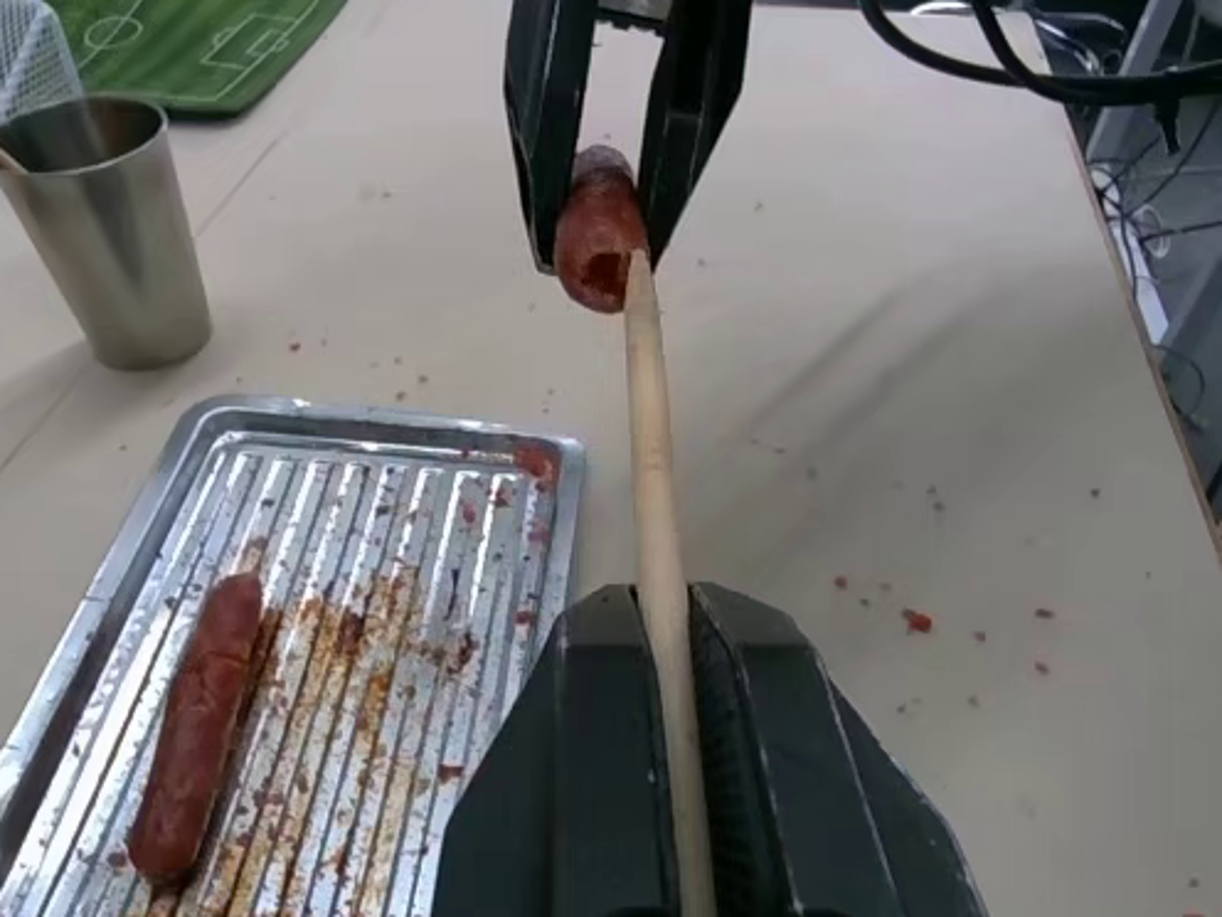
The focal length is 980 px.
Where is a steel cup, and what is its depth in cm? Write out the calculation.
Position in the image: (112, 230)
Edge pixels: (40, 252), (186, 217)
Span in pixels = √((186 − 40)² + (252 − 217)²) = 150 px
True span ≈ 5.2 cm
Depth = focal length × true span / span in pixels = 980 × 5.2 / 150 = 34.0 cm
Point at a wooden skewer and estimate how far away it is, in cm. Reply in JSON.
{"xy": [651, 481], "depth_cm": 11.2}
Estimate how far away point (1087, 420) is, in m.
0.35
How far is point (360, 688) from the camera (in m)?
0.27
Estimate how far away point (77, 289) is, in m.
0.36
